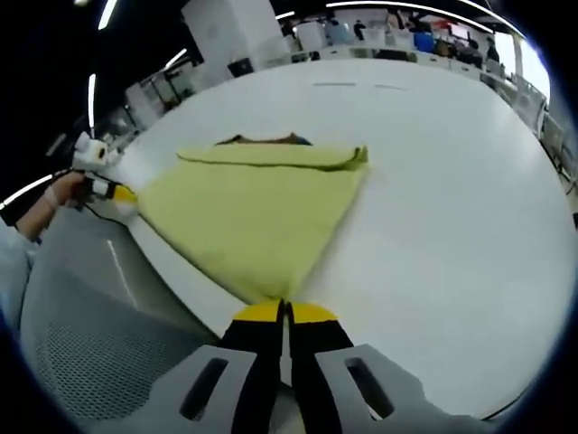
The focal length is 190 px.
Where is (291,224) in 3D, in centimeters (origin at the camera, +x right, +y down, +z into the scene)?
(0.5, 0.6, 16.1)

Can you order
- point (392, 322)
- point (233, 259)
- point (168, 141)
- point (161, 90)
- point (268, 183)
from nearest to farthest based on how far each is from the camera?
point (392, 322), point (233, 259), point (268, 183), point (168, 141), point (161, 90)

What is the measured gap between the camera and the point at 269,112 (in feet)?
1.25

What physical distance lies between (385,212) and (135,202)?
400 millimetres

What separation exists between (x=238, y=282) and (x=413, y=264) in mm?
136

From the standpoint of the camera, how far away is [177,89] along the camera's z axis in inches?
166.84

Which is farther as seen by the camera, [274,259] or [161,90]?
[161,90]

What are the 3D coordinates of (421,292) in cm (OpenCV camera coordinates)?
(9.6, 5.3, 10.3)

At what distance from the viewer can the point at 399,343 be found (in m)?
0.09

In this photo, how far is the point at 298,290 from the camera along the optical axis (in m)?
0.13

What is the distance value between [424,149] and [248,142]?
0.27 m

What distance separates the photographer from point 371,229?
14.7 centimetres

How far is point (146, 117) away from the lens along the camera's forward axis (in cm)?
409.5

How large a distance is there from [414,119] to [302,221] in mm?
264

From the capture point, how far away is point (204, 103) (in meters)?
0.80

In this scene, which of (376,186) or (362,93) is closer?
(376,186)

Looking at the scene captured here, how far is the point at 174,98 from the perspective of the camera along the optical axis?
4430 millimetres
